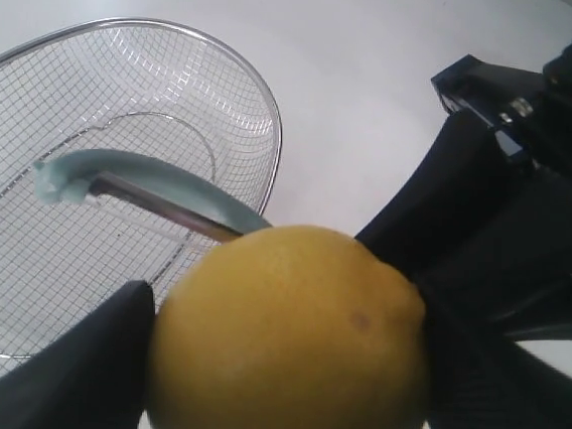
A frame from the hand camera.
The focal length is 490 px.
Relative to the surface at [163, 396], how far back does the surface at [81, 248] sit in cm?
25.0 centimetres.
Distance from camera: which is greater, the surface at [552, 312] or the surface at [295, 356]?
The surface at [552, 312].
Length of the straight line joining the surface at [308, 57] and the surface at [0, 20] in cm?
27.4 centimetres.
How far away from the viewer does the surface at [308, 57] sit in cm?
47.2 centimetres.
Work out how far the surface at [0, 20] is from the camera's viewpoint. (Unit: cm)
41.7 centimetres.
